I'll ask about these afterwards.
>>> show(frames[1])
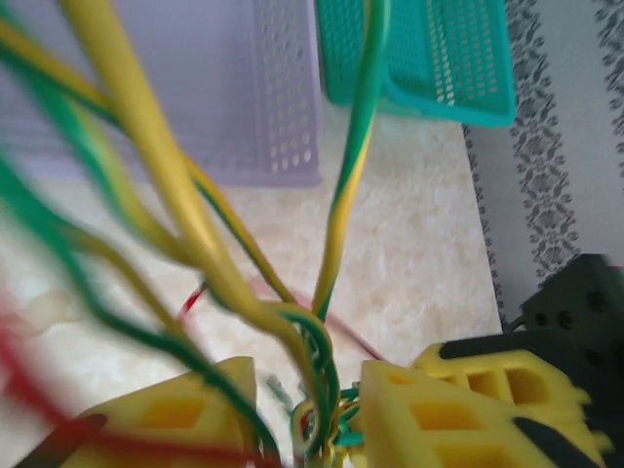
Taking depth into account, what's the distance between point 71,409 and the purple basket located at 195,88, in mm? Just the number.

266

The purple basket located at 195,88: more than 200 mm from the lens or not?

Yes.

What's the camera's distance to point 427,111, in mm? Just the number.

368

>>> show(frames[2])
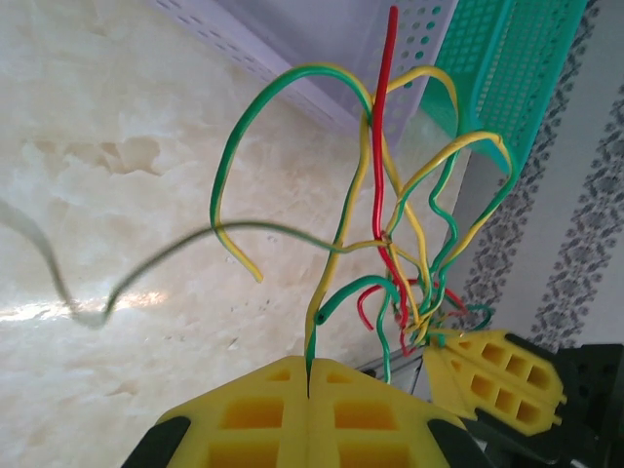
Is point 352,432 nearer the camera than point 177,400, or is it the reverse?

point 352,432

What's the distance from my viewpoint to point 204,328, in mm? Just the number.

357

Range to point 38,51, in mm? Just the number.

211

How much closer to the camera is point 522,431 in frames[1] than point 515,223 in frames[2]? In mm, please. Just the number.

644

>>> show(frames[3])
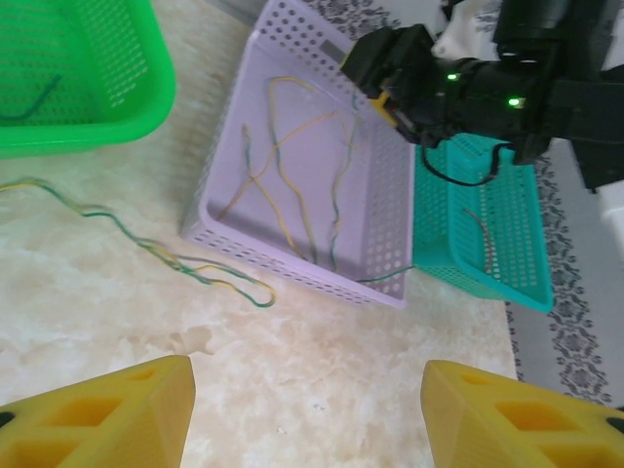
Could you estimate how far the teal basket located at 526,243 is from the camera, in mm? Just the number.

649

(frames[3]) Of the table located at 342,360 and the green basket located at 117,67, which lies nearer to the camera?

green basket

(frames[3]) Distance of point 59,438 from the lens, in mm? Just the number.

58

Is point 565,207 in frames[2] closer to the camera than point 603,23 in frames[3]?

No.

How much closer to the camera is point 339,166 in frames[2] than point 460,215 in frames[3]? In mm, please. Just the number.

270

